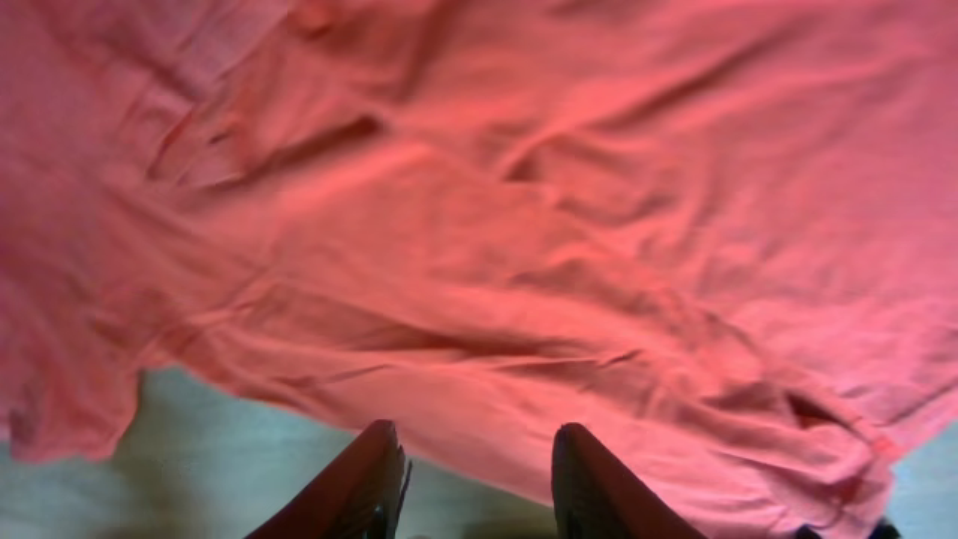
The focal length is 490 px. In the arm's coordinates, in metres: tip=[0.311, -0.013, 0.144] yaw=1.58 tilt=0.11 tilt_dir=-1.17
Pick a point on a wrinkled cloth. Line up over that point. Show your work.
Wrinkled cloth: at (524, 225)
Where the gripper would land: (509, 197)
Gap right in the picture ≈ 0.008 m
Gap up in the picture ≈ -0.013 m
Picture right, in the arm's axes = (cos(yaw), sin(yaw)) = (cos(1.58), sin(1.58)) = (-0.009, 1.000)
Picture up, in the arm's axes = (-sin(yaw), cos(yaw)) = (-1.000, -0.009)
Move = gap right × picture right + gap up × picture up = 0.008 × (-0.009, 1.000) + (-0.013) × (-1.000, -0.009) = (0.013, 0.008) m
New position = tip + move = (0.311, -0.013) + (0.013, 0.008) = (0.324, -0.005) m
Distance to move = √(0.013² + 0.008²) = 0.015 m
Lined up already (within 0.02 m)? 0.015 < 0.02, so yes
